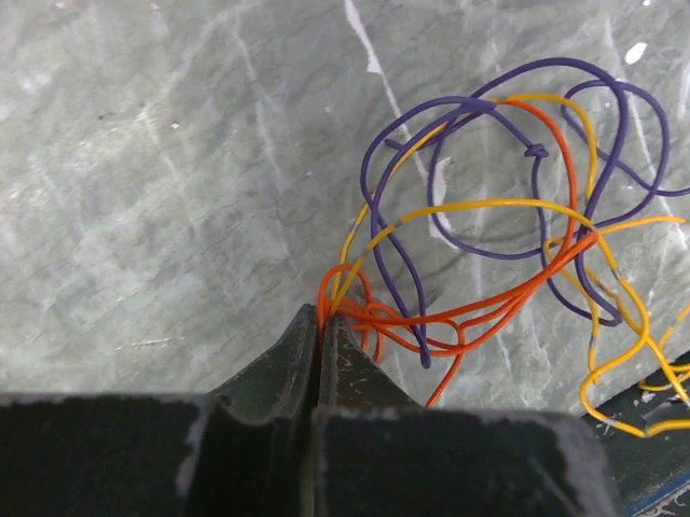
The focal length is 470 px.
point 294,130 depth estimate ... 140 mm
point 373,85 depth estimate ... 141 mm
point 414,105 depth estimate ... 146 mm
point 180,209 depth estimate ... 139 mm
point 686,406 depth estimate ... 216 mm
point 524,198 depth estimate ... 164 mm
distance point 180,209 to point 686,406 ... 239 mm
